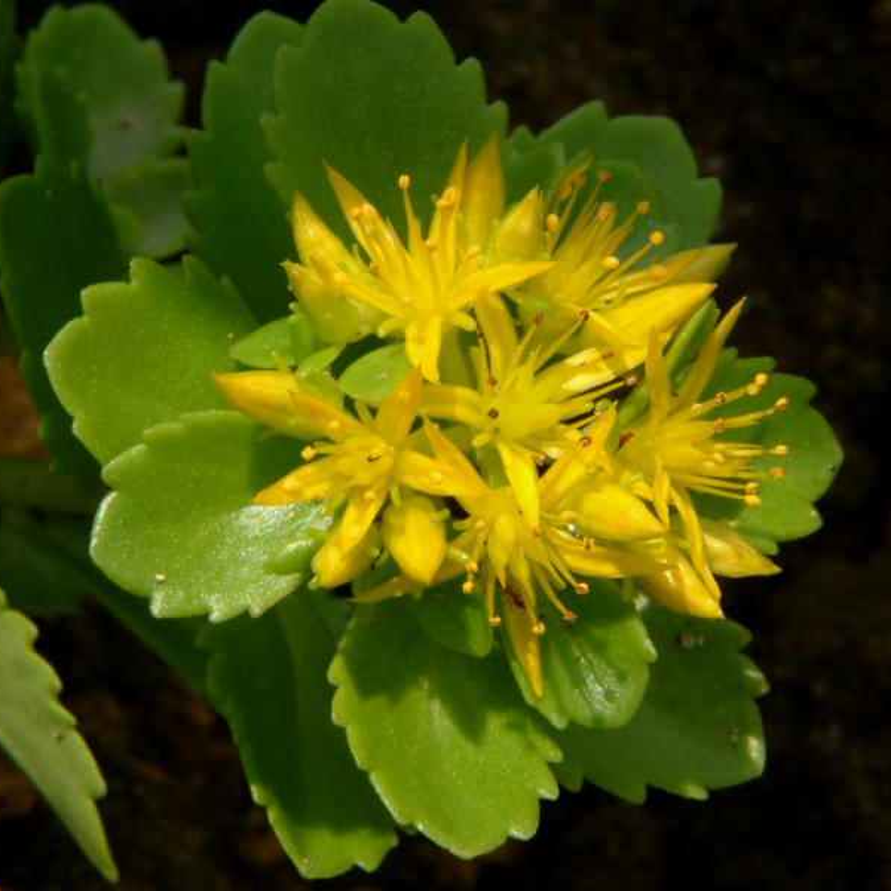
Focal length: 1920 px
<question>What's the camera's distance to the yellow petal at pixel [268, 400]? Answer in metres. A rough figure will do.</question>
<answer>0.12m</answer>
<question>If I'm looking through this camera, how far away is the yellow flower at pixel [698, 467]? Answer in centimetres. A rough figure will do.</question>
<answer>13cm</answer>
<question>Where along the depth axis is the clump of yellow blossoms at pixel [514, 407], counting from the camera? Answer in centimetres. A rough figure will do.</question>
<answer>13cm</answer>
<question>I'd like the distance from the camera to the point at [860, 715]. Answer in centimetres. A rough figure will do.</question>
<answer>19cm</answer>
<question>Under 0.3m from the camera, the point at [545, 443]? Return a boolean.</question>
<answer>true</answer>
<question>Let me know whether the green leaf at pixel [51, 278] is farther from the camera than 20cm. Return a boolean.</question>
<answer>false</answer>
